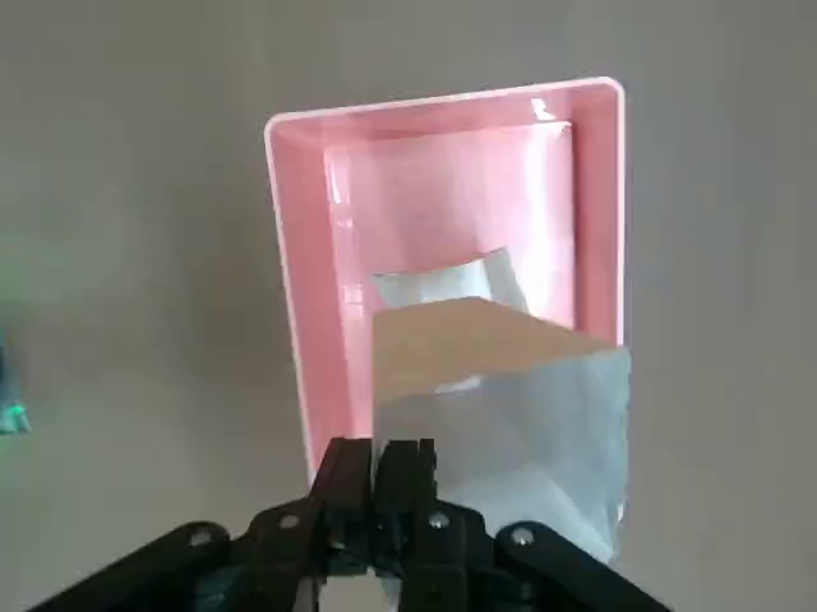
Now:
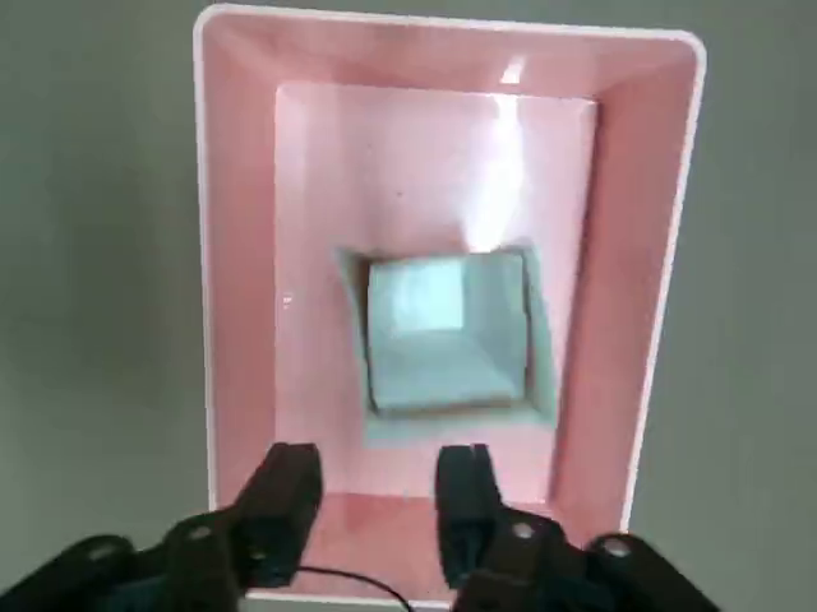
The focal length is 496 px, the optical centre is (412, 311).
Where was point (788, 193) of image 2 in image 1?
[749, 171]
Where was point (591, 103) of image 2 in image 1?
[567, 124]
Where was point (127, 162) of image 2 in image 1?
[223, 220]
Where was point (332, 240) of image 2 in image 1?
[378, 258]
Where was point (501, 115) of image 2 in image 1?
[497, 144]
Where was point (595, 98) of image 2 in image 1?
[569, 120]
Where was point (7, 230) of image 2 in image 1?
[147, 280]
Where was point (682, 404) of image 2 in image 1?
[683, 359]
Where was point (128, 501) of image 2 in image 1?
[248, 474]
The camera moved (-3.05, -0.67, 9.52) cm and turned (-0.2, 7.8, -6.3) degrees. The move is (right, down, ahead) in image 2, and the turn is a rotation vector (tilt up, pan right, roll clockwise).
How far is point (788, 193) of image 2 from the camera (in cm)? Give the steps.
Same point in image 1: (749, 171)
Lens distortion: small
Without the rotation = (749, 171) rotated by (0.2, -7.8, 6.3) degrees = (670, 212)
Shift in x = 670 - 788 = -118 px
Pixels from centre = 670 - 412 = 258 px
Depth = (focal length * move right - pixels from centre * move ahead) / shift = (496 * (-3.05) - 258 * 9.52) / (-118) = (-1512.8 - 2456.16) / (-118) = -3968.96 / (-118) = 33.6 cm
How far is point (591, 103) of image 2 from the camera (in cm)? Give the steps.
Same point in image 1: (567, 124)
Lens distortion: small
Without the rotation = (567, 124) rotated by (0.2, -7.8, 6.3) degrees = (514, 142)
Shift in x = 514 - 591 = -77 px
Pixels from centre = 514 - 412 = 102 px
Depth = (focal length * move right - pixels from centre * move ahead) / shift = (496 * (-3.05) - 102 * 9.52) / (-77) = (-1512.8 - 971.04) / (-77) = -2483.84 / (-77) = 32.3 cm
